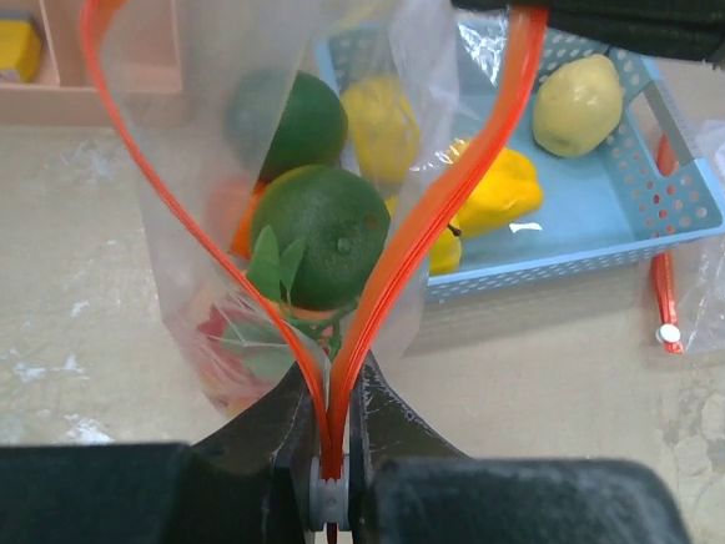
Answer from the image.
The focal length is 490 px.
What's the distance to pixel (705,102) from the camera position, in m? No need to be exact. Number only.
0.54
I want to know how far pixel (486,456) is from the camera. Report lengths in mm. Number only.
33
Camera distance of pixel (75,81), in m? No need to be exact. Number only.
0.36
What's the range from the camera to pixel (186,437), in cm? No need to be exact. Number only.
31
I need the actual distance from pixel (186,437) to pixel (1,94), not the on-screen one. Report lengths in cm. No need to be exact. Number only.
27
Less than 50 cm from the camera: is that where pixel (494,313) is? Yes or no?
Yes
